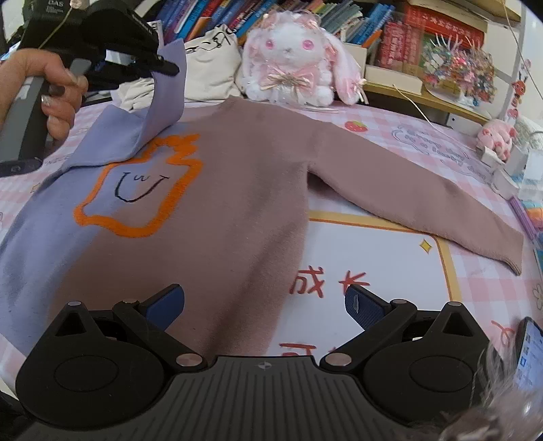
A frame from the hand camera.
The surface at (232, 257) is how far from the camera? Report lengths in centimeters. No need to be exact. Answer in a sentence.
From the viewpoint of this photo, the surface at (232, 257) is 19 cm away.
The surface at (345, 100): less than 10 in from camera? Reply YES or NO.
NO
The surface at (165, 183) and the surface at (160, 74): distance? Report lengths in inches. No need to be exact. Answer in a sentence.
distance from the surface at (165, 183) to the surface at (160, 74) is roughly 5 in
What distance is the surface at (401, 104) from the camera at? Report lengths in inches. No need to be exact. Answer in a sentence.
The surface at (401, 104) lies at roughly 17 in from the camera.
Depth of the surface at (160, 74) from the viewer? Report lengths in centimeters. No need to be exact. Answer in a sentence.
In camera coordinates, the surface at (160, 74) has a depth of 23 cm.
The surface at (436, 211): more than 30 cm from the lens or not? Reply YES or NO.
NO
